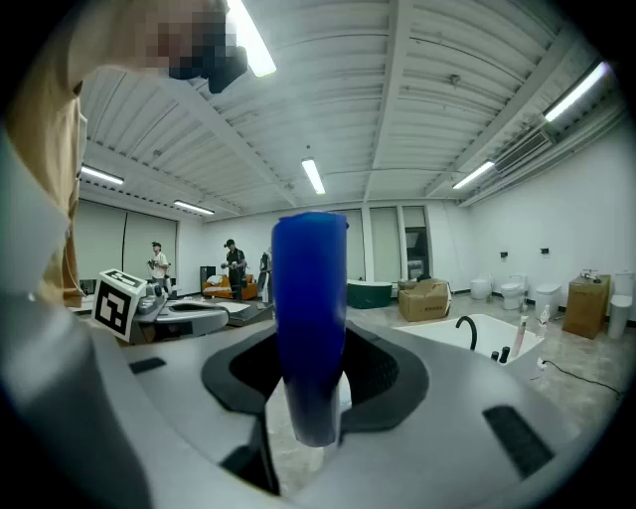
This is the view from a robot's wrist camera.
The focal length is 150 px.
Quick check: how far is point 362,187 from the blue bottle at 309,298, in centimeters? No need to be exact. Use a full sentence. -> Measured point to point, point 362,187 and the blue bottle at 309,298 are 385 centimeters apart.
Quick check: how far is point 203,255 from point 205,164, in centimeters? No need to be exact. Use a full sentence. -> Measured point to point, point 203,255 and point 205,164 are 396 centimeters apart.
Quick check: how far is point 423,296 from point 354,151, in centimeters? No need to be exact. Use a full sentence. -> Measured point to point, point 423,296 and point 354,151 are 270 centimeters apart.
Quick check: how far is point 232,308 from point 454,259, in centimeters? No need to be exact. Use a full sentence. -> Measured point to point, point 232,308 and point 454,259 are 494 centimeters apart.
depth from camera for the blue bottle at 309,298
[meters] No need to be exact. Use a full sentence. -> The estimated depth of the blue bottle at 309,298 from the camera is 0.07 meters.
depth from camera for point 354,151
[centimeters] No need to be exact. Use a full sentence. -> From where the picture was taken, point 354,151 is about 215 centimeters away.
